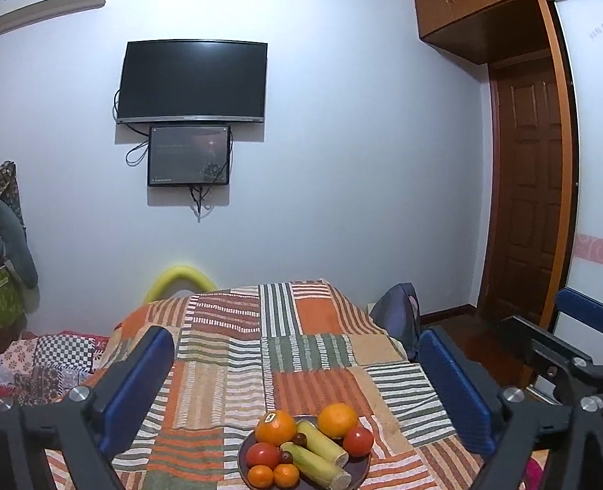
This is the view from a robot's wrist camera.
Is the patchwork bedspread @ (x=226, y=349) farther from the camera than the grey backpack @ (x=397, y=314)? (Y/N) N
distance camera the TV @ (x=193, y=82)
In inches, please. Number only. 49.0
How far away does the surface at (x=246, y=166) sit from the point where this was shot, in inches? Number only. 58.4
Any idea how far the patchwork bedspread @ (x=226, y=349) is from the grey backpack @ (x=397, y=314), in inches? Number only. 47.7
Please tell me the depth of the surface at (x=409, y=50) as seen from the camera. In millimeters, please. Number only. 1639
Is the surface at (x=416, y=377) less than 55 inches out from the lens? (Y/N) Y
